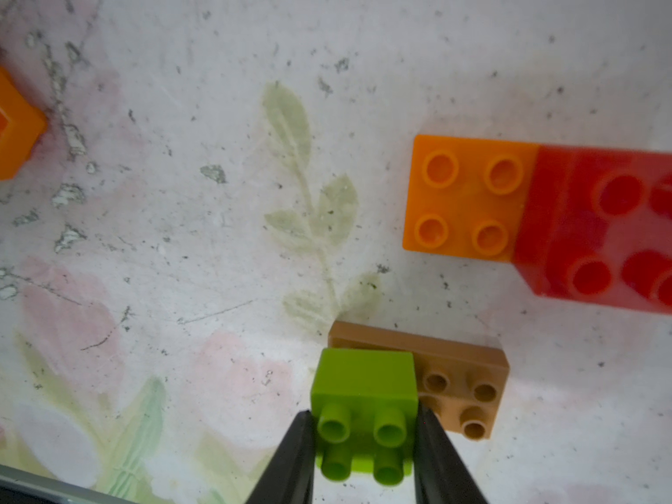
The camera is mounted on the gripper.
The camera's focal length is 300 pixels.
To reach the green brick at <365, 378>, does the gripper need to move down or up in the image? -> Up
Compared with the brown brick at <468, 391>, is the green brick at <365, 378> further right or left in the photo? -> Left
